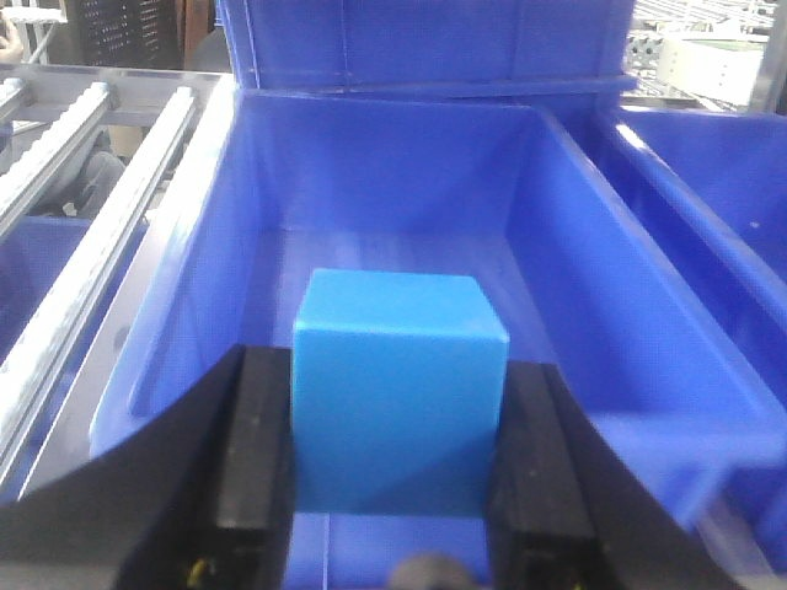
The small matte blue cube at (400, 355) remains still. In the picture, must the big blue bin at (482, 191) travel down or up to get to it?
down
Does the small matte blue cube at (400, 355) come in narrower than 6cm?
yes
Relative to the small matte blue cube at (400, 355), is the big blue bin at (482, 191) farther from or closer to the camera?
farther
